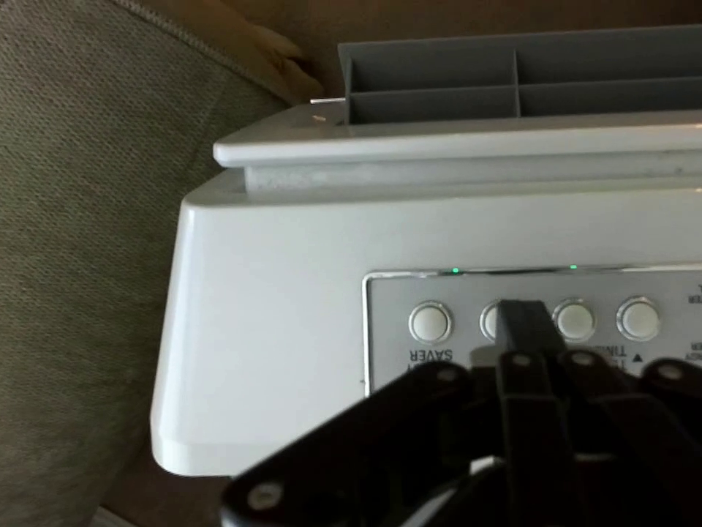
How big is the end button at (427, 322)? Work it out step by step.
Actual size ≈ 1.6 cm
Endpoints: (408, 322), (451, 322)
Size in pixels = 451 − 408 = 43 px
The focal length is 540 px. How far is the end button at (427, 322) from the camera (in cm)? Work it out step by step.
Depth = focal length × actual size / size in pixels = 540 × 1.6 / 43 = 20.1 cm
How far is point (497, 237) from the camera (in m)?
0.192
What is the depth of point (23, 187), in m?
0.324
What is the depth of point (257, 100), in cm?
35.6
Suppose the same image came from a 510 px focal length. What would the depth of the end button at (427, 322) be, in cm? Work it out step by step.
Depth = focal length × actual size / size in pixels = 510 × 1.6 / 43 = 19.0 cm
